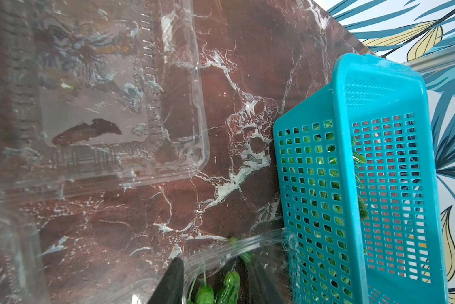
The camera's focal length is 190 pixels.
Operator: Tell me the distance from the camera to the pepper at column 204, row 295. Answer in inches.
Robot: Around 7.4 inches.
Operator: What lateral and vertical jog brings the TCP onto the line toward the pepper at column 204, row 295? Answer in inches.
Robot: 0.4 inches to the left, 4.4 inches down.
Operator: need to line up on the teal basket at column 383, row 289, how much each way
Answer in inches.
Robot: 11.0 inches to the right, 9.5 inches down.
Operator: Compute the distance along the gripper's forward axis from the finger tips to the teal basket. Answer in inches.
Robot: Around 5.1 inches.
